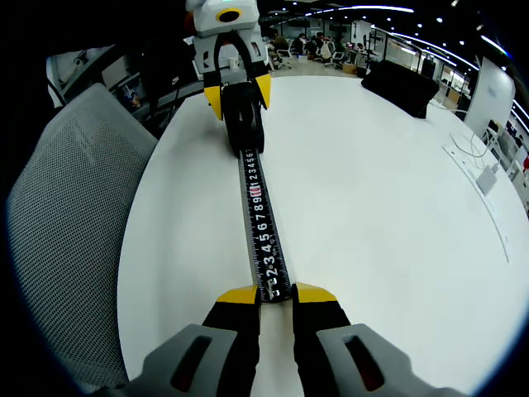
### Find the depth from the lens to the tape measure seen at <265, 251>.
5.3 inches

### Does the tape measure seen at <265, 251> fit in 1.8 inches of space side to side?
yes

